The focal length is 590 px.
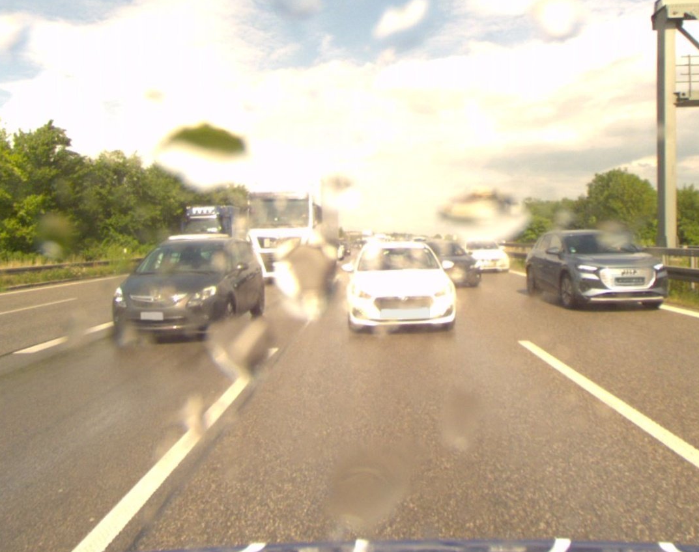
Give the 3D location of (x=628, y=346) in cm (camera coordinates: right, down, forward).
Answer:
(403, 99, 849)

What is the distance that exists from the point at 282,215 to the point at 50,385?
16.1 m

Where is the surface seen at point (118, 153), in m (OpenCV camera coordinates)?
(-19.51, -10.51, 50.31)

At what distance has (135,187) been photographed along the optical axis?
47658mm

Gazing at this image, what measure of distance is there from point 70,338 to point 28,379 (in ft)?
10.7

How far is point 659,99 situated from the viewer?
15910 mm

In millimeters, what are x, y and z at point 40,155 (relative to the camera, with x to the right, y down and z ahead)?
(-17627, -6944, 34055)

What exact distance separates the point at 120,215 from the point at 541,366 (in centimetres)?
4476

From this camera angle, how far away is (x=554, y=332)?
9.75m

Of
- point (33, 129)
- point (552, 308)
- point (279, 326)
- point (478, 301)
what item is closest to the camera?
point (279, 326)

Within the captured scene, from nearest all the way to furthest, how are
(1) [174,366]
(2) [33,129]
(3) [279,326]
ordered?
(1) [174,366]
(3) [279,326]
(2) [33,129]

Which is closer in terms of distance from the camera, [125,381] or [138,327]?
[125,381]

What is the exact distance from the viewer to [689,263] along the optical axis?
13.9 metres

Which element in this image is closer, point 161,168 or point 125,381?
point 125,381

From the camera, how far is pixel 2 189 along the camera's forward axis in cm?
3029

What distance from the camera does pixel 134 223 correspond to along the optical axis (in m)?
45.6

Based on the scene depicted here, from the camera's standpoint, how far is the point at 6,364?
8658 mm

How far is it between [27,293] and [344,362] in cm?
1780

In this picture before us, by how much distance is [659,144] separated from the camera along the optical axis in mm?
16108

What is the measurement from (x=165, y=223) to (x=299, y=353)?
4252cm

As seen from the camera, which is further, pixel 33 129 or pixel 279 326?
pixel 33 129

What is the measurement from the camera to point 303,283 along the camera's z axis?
73.0 feet

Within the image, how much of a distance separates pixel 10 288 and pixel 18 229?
10.4 metres
